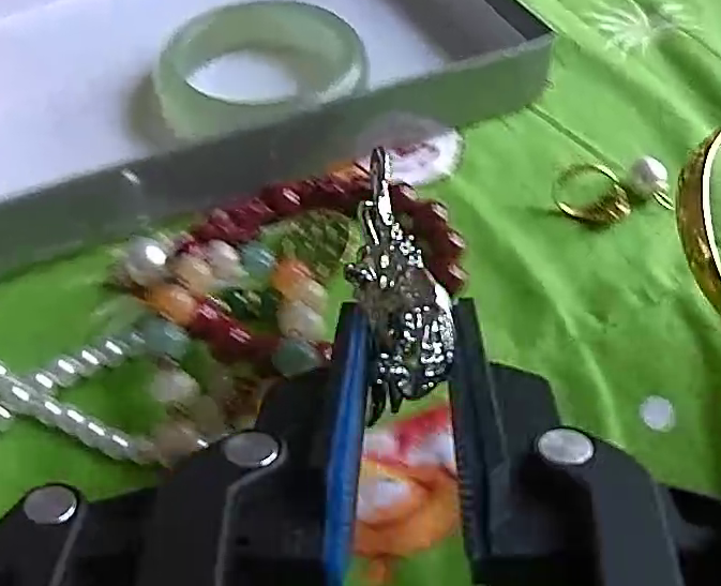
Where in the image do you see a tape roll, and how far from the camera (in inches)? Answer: I'd need a view that shows the tape roll, and this one doesn't.
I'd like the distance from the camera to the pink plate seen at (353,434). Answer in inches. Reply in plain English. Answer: There isn't a pink plate in this view.
